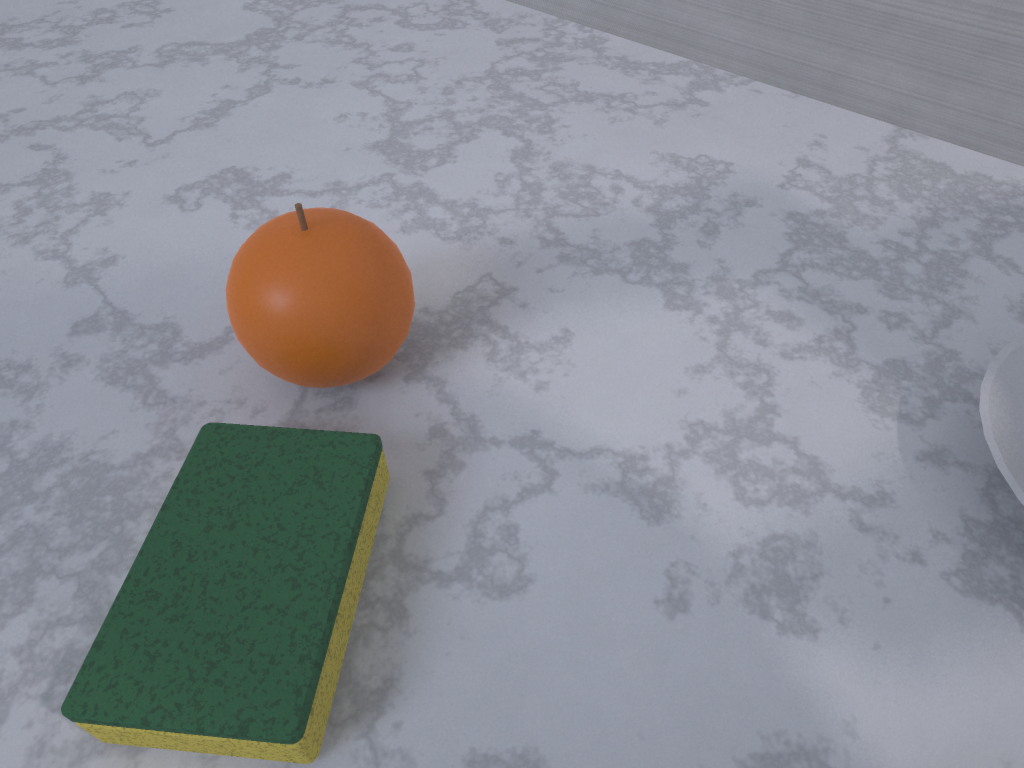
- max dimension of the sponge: 101mm.
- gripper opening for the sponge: 68mm.
